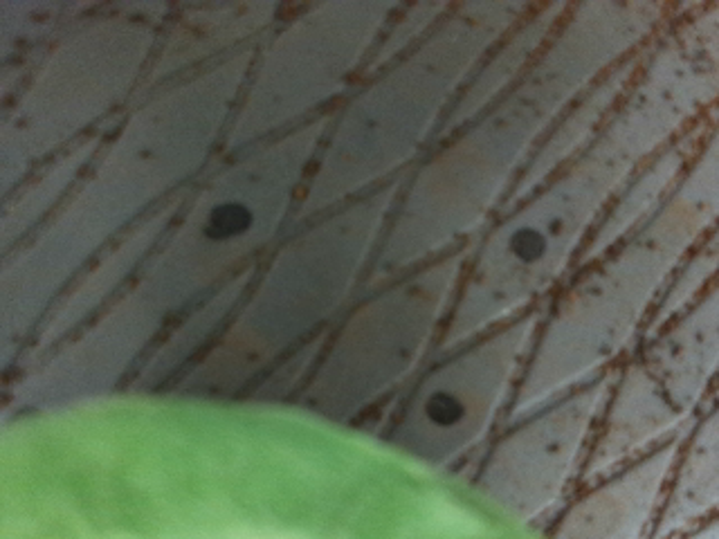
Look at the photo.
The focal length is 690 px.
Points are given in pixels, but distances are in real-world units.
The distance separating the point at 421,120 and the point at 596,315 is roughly 1 inch.
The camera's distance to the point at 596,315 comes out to 3 inches.
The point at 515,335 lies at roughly 3 inches from the camera.
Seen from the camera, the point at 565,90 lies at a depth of 3 inches.
